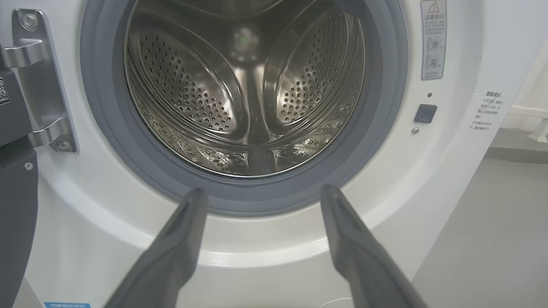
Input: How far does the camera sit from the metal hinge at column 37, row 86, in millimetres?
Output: around 260 millimetres
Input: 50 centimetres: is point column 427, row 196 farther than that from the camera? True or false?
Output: false
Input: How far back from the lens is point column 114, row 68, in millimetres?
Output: around 279 millimetres
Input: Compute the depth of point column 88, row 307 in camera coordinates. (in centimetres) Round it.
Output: around 41 centimetres
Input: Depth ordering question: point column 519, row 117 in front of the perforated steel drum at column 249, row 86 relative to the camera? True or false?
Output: false
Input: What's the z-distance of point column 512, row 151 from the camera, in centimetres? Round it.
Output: around 135 centimetres
